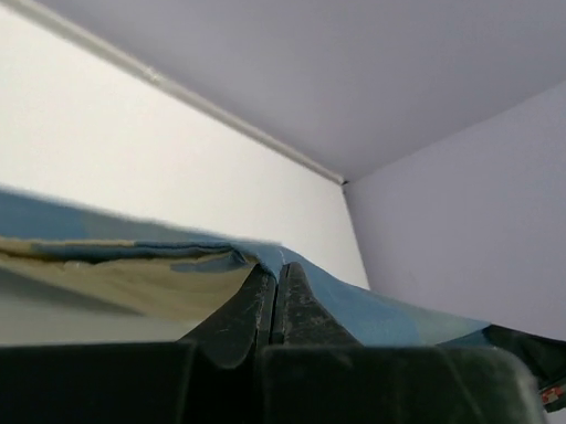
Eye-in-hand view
The spot at pixel (320,30) is at a depth of 58.8 centimetres.
Comparing how far the spot at pixel (255,59) and the spot at pixel (365,248) are from the camera, the nearer is the spot at pixel (255,59).
The camera sees the spot at pixel (306,163) at a depth of 86.6 centimetres.
When the spot at pixel (251,109) and the spot at pixel (318,148) are compared by distance to the camera, the closer is the spot at pixel (251,109).
From the lens, the spot at pixel (396,82) is about 71.8 centimetres away.
